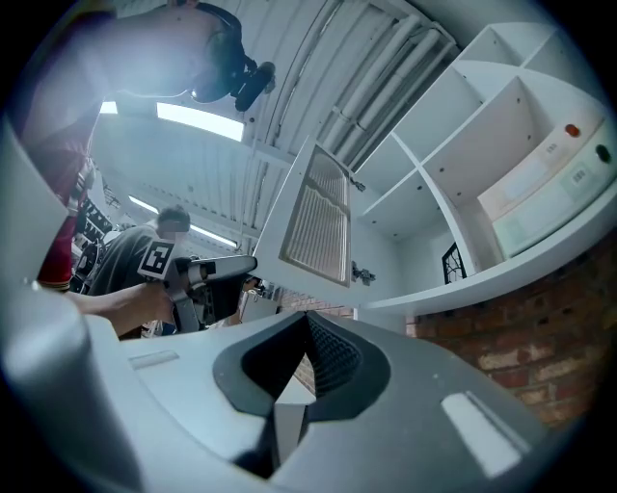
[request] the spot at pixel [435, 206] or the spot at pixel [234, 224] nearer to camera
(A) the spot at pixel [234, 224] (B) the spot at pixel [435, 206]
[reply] B
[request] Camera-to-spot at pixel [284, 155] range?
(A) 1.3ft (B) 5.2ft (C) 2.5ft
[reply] B
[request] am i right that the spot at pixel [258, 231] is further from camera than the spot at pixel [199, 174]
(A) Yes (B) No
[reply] A
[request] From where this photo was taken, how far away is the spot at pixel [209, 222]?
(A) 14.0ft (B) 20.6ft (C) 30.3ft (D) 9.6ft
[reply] D
